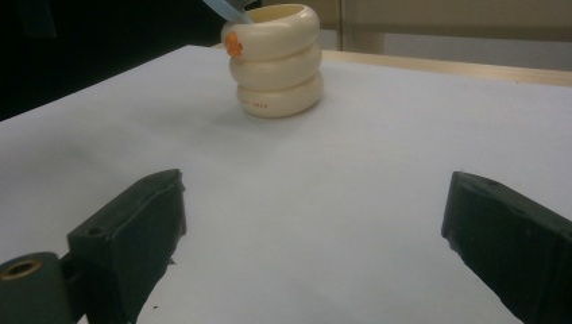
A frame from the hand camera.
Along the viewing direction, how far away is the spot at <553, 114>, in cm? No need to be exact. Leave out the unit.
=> 27
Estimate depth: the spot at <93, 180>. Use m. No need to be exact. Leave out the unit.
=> 0.28
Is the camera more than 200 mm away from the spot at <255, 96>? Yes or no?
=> Yes
